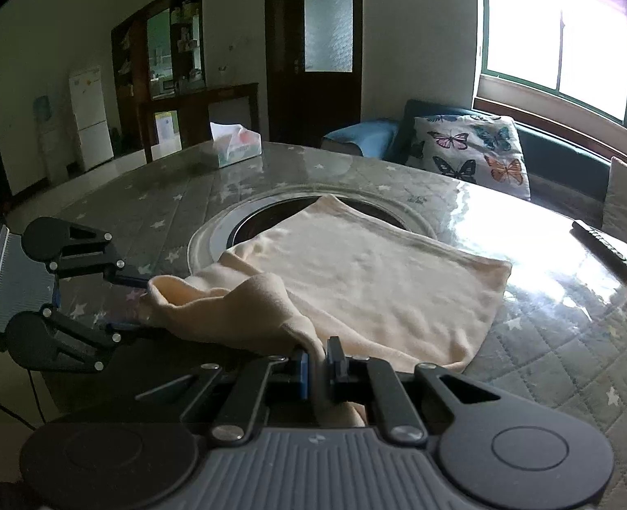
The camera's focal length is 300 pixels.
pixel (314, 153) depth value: 68 centimetres
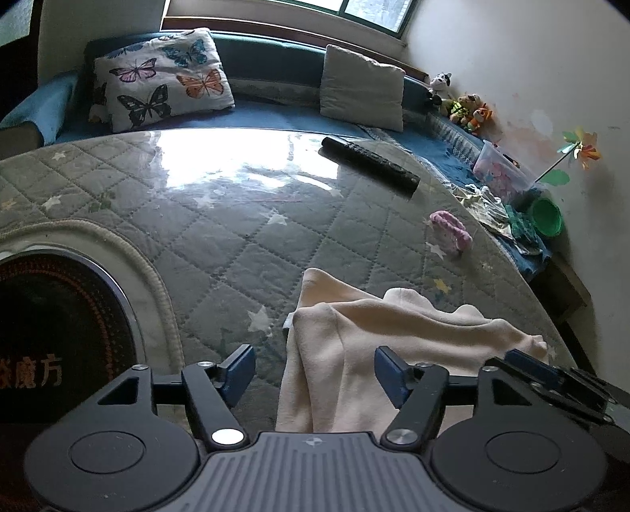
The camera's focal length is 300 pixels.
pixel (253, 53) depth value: 133 centimetres
